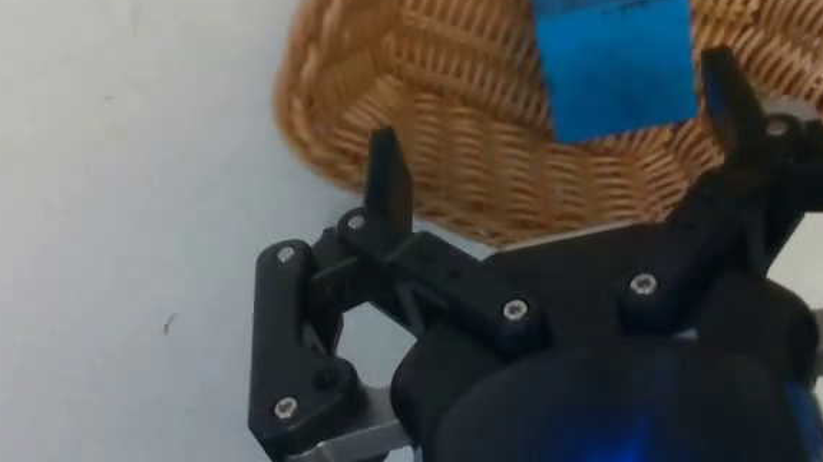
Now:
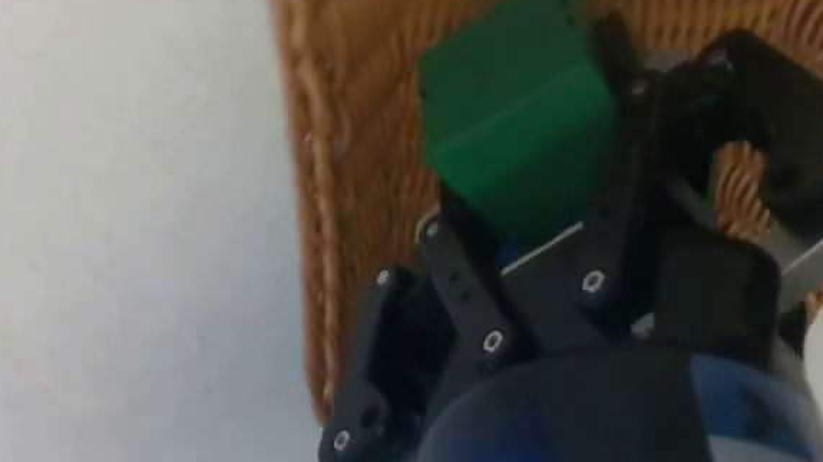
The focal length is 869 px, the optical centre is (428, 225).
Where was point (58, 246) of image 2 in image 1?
out of view
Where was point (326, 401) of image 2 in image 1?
[302, 71]
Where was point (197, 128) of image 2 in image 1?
out of view
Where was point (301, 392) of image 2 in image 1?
[217, 144]
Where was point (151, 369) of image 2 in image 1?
[56, 42]
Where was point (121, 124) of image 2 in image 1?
out of view
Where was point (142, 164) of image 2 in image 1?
out of view
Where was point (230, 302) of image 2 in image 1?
out of view
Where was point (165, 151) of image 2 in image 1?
out of view
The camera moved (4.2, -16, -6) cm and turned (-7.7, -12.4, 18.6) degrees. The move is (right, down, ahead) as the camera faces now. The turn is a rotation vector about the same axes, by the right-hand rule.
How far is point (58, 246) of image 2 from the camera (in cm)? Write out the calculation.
Match in image 1: out of view, so can't triangulate
Depth by eye ≈ 38.6 cm
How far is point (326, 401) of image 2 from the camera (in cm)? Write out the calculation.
Match in image 1: (302, 71)
Lens distortion: small
Without the rotation = (302, 71) rotated by (7.7, 12.4, -18.6) degrees = (425, -29)
Parallax in y = -29 − 401 = -430 px
Pixels from centre = -29 − 225 = -254 px
Depth = (focal length × move down − pixels from centre × move ahead) ÷ parallax = (869 × (-16) − (-254) × (-6)) ÷ (-430) = (-13904 − 1524) ÷ (-430) = -15428 ÷ (-430) = 35.9 cm
